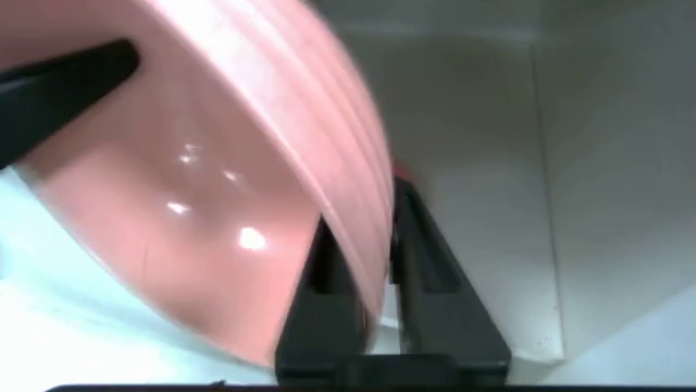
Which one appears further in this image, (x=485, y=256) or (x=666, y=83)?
(x=485, y=256)

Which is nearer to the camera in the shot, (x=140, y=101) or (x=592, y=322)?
(x=140, y=101)

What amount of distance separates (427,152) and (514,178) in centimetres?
9.8

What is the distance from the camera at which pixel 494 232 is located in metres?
0.339

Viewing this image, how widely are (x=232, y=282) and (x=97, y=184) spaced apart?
7.4 cm

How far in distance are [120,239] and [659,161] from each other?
0.311 meters

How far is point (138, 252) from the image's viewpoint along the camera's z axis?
16.5cm

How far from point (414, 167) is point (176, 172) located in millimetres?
284

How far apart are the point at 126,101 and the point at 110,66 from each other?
21mm

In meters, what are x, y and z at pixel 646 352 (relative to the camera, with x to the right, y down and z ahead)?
(0.173, 0.089, 0.196)

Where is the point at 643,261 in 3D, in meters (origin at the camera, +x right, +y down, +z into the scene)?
(0.187, 0.041, 0.214)

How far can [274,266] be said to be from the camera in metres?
0.158

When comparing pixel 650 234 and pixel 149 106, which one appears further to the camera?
pixel 650 234

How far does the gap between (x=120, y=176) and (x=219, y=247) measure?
5.4 centimetres

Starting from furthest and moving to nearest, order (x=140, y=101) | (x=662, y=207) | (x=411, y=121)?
(x=411, y=121), (x=662, y=207), (x=140, y=101)

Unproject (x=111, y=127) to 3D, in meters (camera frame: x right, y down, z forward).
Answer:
(-0.097, -0.028, 0.146)

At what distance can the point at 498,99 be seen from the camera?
437 millimetres

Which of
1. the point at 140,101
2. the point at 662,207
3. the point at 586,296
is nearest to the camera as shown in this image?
the point at 140,101

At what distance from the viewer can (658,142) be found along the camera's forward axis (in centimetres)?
22.2

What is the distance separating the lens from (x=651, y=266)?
205 mm

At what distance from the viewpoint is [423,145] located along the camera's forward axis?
41.6 centimetres

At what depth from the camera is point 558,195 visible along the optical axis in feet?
1.132

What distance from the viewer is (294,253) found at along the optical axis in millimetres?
153
